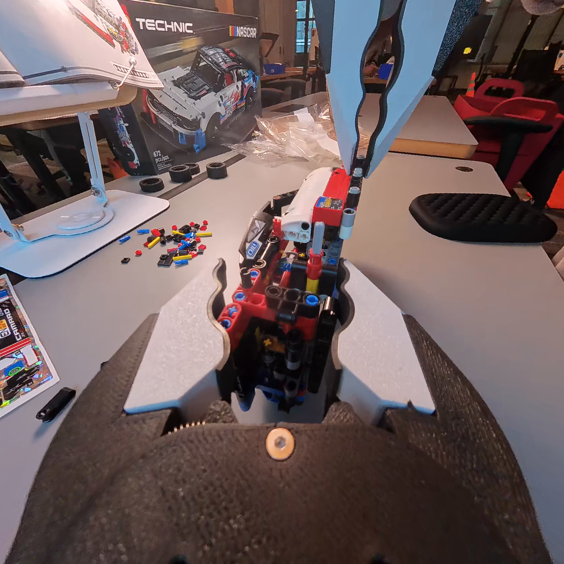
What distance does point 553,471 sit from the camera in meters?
0.148

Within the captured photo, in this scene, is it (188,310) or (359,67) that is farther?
(359,67)

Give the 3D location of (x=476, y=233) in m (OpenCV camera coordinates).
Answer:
(0.268, -0.067, 0.326)

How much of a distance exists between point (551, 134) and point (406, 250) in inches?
39.61

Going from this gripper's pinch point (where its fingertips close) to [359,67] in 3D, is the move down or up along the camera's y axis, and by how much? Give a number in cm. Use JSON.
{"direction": "up", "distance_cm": 11.6}

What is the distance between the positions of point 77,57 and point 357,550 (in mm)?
458

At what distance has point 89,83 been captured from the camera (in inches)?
11.31

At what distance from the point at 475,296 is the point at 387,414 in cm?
27.0

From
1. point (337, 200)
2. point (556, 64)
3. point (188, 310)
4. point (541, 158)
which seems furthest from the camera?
point (556, 64)

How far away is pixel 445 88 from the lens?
475.1cm

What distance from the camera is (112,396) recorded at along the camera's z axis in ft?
0.206

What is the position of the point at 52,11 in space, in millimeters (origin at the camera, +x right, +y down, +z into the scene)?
(-256, -301, 264)

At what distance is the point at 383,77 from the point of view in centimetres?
218.7

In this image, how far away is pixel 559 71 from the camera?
3269mm

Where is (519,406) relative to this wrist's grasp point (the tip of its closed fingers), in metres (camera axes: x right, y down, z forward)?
(0.176, 0.107, 0.023)

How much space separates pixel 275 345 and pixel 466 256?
31.8cm

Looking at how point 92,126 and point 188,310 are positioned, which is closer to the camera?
point 188,310

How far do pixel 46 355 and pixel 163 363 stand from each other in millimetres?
220

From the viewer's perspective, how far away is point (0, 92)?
220mm

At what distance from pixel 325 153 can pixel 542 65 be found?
5.060 metres

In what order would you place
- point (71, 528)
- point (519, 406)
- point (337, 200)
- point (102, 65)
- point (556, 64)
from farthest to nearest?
1. point (556, 64)
2. point (102, 65)
3. point (519, 406)
4. point (337, 200)
5. point (71, 528)

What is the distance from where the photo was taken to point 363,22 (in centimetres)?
13.3

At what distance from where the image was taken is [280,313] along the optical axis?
0.092m

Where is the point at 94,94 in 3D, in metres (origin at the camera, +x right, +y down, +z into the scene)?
(-0.235, -0.235, 0.297)

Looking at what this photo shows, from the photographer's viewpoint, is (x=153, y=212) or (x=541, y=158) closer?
(x=153, y=212)

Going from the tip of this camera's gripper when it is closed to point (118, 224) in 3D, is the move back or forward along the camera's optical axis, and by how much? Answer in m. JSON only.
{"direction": "forward", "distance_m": 0.213}

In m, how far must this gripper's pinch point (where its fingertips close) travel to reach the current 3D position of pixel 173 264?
0.201
